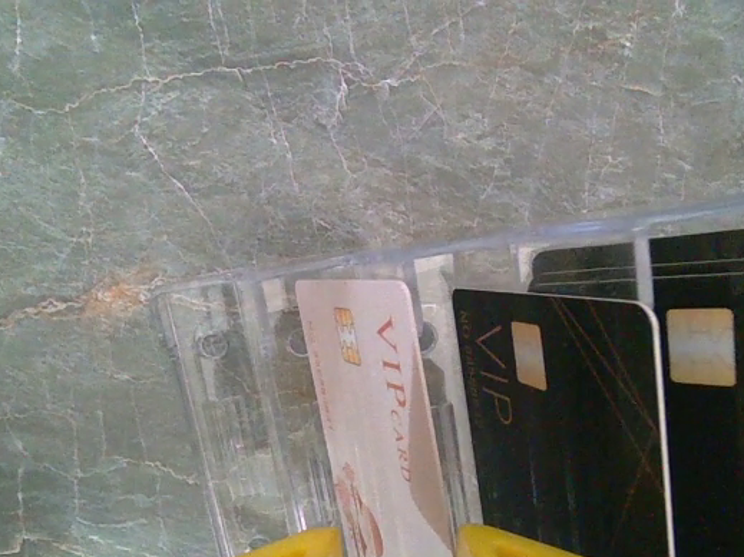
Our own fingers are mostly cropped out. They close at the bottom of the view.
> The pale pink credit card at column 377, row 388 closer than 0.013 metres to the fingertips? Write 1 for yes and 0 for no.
0
